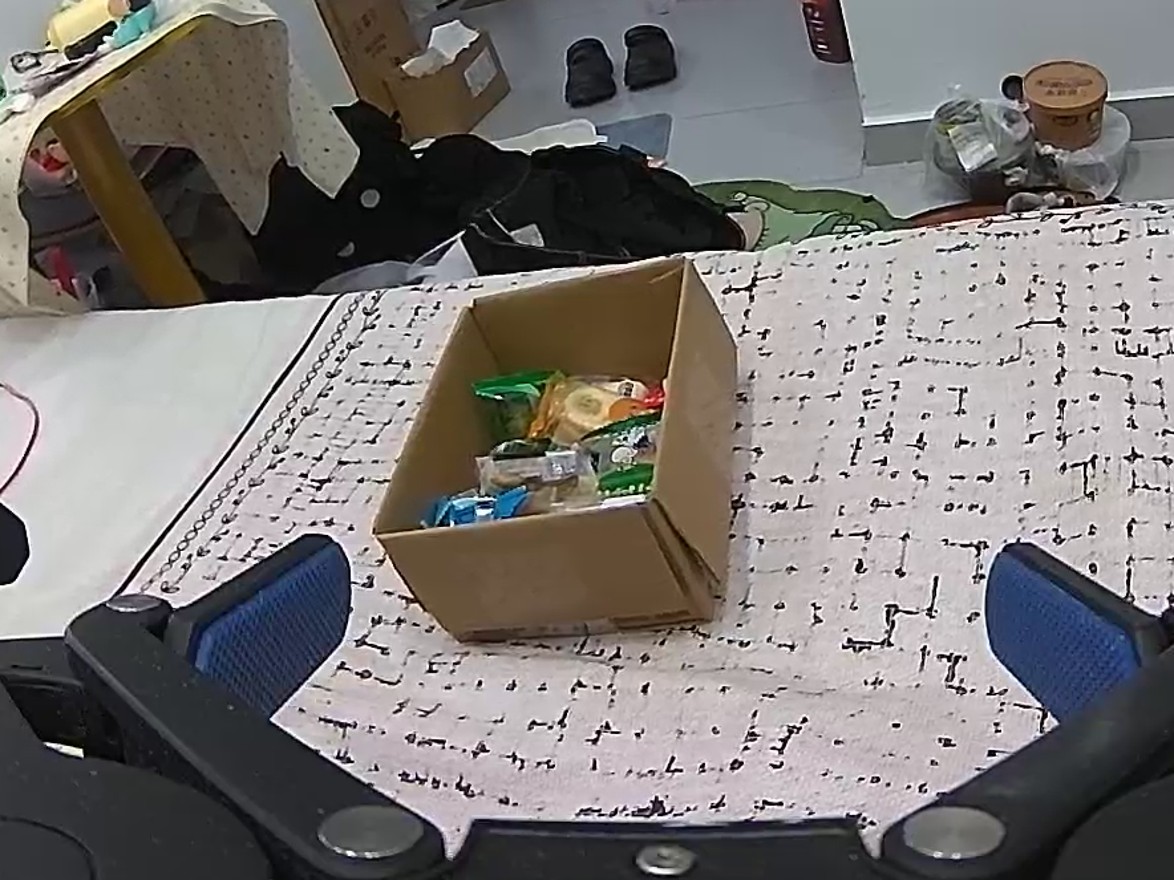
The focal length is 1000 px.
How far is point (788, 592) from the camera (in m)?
0.51
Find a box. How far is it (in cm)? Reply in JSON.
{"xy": [632, 562], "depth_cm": 46.6}
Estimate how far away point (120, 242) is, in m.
1.25
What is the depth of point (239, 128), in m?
1.45
